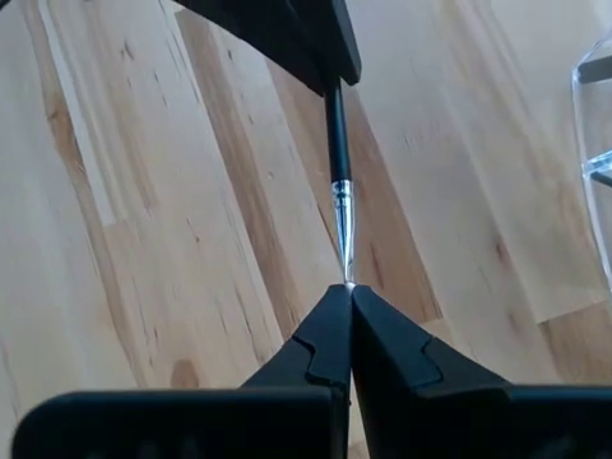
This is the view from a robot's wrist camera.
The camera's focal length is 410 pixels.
How far away does the spot at (432, 65) sit from the point where this was shot in centimeters? Number only.
23.2

For this image, determine the depth of the spot at (440, 21). (in centimeters) Number only.
23.3

Is the spot at (291, 162) or the spot at (355, 369) the nearer one?
spot at (355, 369)

distance the spot at (610, 162) and the spot at (440, 21)
(in centimeters) Number only.
11.9

For the spot at (124, 55) and the spot at (610, 162), whose distance to the camera is larger?
spot at (124, 55)

How much distance separates the camera from the spot at (58, 330) in centimeters? Number only.
26.1

